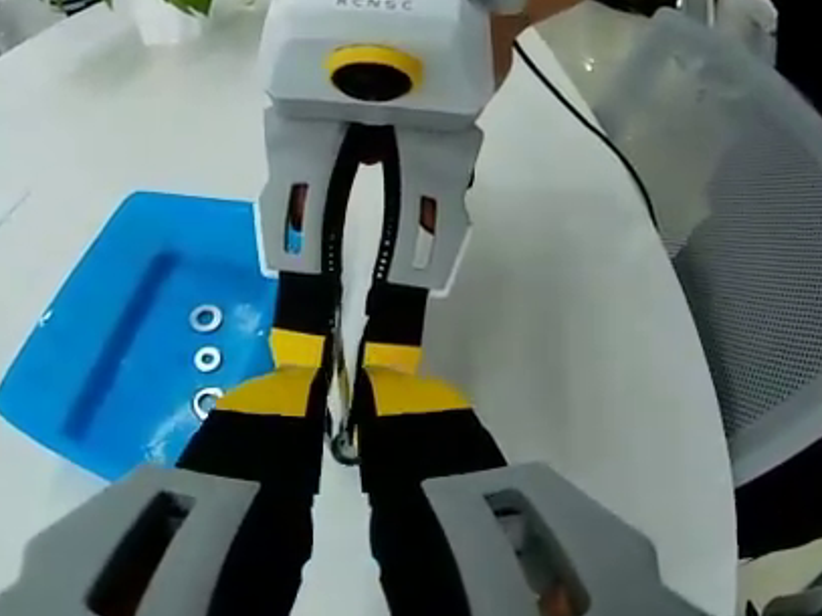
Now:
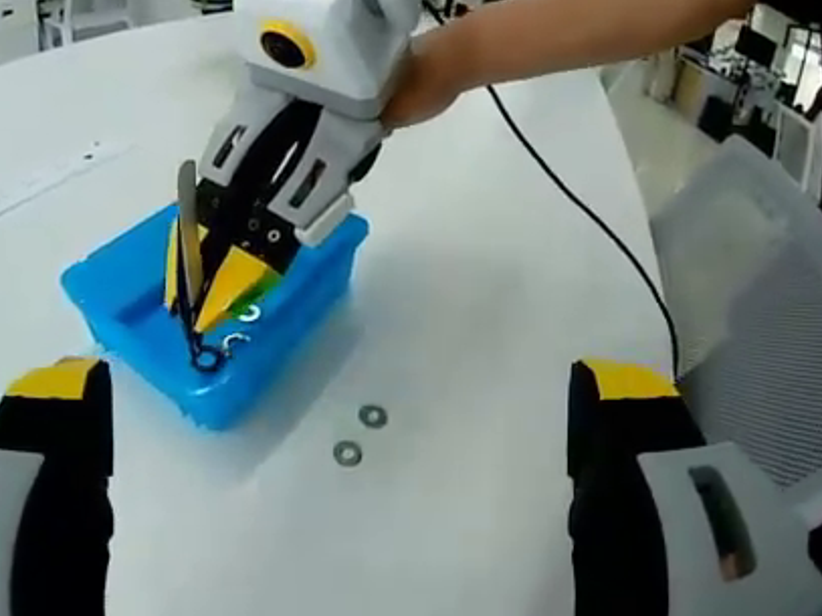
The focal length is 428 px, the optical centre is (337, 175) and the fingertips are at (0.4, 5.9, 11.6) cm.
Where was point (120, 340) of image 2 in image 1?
[78, 454]
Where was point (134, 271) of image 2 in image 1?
[63, 366]
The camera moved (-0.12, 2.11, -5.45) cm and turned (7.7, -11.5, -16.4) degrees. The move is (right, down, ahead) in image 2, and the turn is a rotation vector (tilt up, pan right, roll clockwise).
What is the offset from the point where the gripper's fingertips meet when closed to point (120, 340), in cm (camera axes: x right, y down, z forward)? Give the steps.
Match in image 1: (78, 454)
Lens distortion: too large to triangulate
Estimated depth ≈ 17.6 cm
Right of the camera ≈ -10.5 cm
Down from the camera ≈ 8.0 cm
Offset = (right, down, depth) − fingertips = (-10.5, 8.0, 17.6) − (0.4, 5.9, 11.6) = (-10.9, 2.1, 6.0) cm
Between the fingers? no
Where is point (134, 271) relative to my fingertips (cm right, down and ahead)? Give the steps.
Match in image 1: (63, 366)
Lens distortion: too large to triangulate
Estimated depth ≈ 25.0 cm
Right of the camera ≈ -13.2 cm
Down from the camera ≈ 6.3 cm
Offset = (right, down, depth) − fingertips = (-13.2, 6.3, 25.0) − (0.4, 5.9, 11.6) = (-13.6, 0.4, 13.4) cm
Between the fingers? no
